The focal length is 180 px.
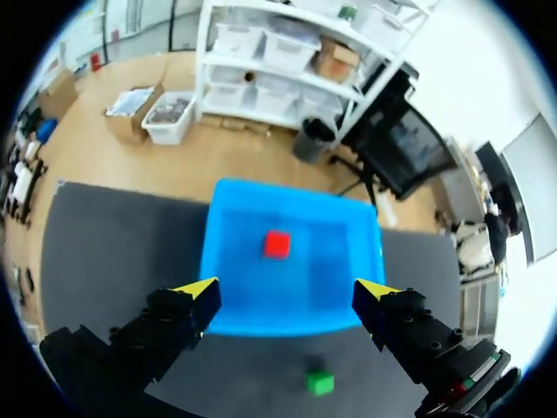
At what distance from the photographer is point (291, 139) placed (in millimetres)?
1380

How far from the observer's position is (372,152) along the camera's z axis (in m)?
0.958

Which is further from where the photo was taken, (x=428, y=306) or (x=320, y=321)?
(x=428, y=306)

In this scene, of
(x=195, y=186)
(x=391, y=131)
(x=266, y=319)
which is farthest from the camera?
(x=195, y=186)

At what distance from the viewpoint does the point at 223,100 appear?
3.443 ft

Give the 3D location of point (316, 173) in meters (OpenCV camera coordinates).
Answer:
(0.220, -0.290, 1.321)

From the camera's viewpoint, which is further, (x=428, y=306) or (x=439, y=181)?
(x=439, y=181)

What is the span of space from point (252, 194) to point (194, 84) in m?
1.894

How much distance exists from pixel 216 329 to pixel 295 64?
1.126 m

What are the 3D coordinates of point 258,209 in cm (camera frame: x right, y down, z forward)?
(-3.9, -0.5, 25.7)

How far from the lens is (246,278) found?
234 millimetres

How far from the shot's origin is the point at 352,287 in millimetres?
274

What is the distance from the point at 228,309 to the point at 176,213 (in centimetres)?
15.4

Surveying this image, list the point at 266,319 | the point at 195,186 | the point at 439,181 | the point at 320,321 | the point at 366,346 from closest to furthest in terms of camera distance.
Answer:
the point at 320,321
the point at 266,319
the point at 366,346
the point at 195,186
the point at 439,181

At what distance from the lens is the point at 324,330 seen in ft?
0.559

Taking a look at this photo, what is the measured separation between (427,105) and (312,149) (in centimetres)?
148.7

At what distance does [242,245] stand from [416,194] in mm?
2167

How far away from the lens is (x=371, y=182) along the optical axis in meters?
1.247

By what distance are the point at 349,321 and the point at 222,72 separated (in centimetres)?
144.2

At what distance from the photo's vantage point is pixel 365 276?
0.243m

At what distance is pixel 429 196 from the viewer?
6.087 feet

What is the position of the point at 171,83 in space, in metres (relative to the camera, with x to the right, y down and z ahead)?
(-1.175, -1.323, 1.237)

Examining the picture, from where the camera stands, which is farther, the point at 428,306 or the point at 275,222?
the point at 428,306
